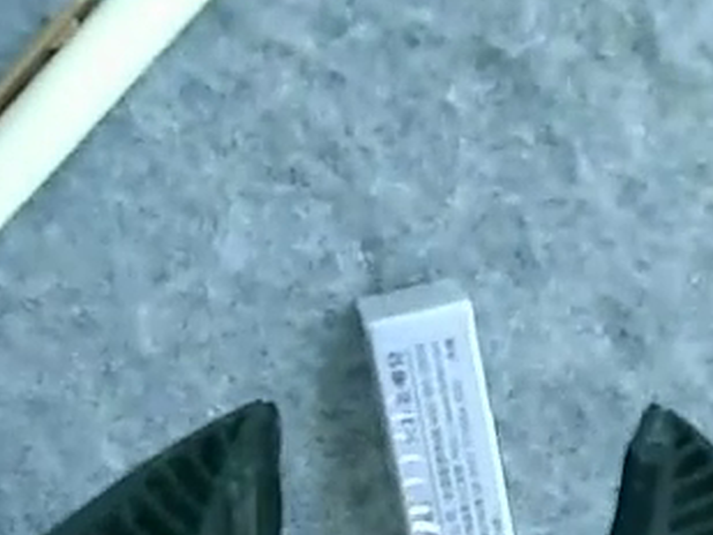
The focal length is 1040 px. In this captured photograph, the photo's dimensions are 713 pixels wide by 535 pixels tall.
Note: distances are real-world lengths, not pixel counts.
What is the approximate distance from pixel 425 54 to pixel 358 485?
6.9 centimetres

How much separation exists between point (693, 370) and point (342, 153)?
0.07 meters

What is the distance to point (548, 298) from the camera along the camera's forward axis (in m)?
0.16

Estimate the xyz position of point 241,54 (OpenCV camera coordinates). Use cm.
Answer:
(-1.7, -3.2, 15.4)

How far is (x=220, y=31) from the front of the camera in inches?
6.01

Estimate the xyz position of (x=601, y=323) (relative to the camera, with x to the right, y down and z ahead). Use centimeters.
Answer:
(3.9, 0.9, 16.5)

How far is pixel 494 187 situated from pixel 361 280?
0.99 inches

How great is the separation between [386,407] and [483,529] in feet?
0.08

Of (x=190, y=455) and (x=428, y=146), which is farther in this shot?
(x=428, y=146)

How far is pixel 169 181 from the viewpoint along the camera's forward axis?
0.16 meters

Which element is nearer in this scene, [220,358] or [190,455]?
[190,455]

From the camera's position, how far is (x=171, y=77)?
0.15m

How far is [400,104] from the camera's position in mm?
156

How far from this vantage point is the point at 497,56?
0.510ft

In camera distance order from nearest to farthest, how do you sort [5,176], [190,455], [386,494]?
[190,455] → [5,176] → [386,494]

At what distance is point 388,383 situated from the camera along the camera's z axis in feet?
0.49

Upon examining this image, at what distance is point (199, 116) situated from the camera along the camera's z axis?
155mm

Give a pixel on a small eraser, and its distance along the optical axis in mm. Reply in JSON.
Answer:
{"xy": [444, 487], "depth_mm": 152}
